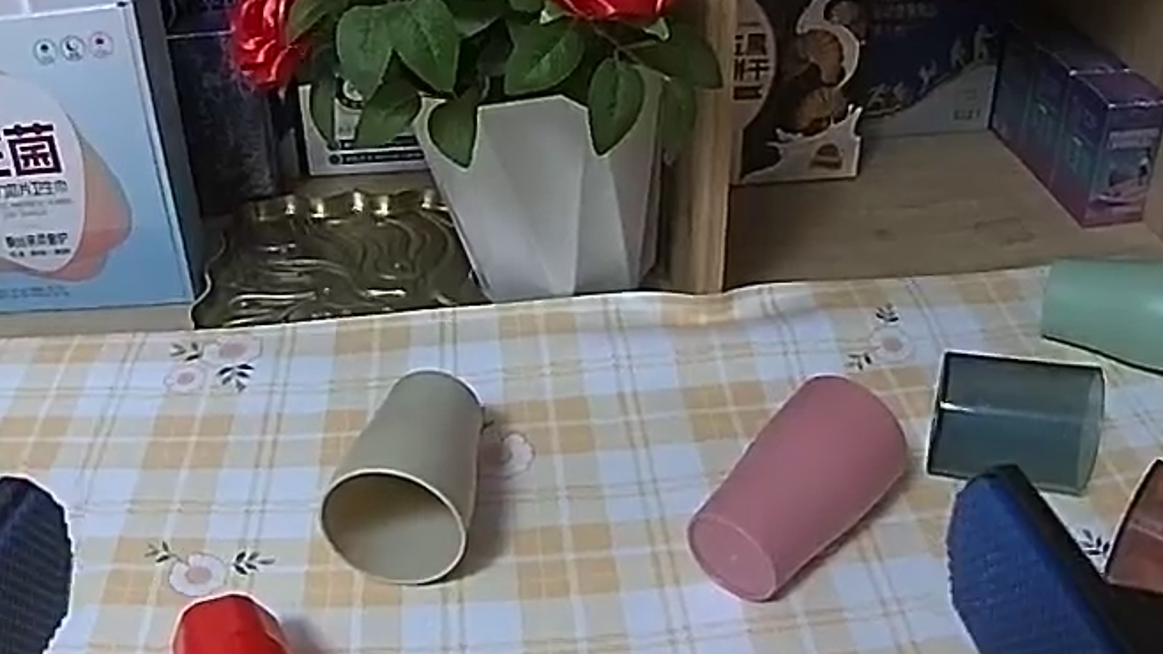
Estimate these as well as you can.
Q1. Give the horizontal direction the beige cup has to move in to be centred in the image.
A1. Right

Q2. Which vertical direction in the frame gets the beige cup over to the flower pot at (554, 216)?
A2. Up

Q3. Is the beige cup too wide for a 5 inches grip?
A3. No

